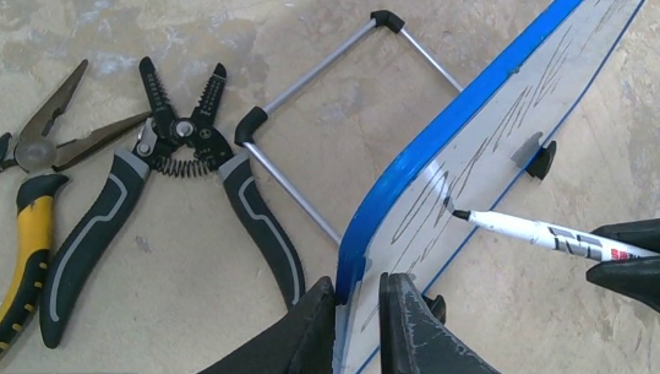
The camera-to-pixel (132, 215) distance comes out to 298 mm.
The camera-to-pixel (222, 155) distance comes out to 316 mm.
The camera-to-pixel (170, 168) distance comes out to 309 mm.
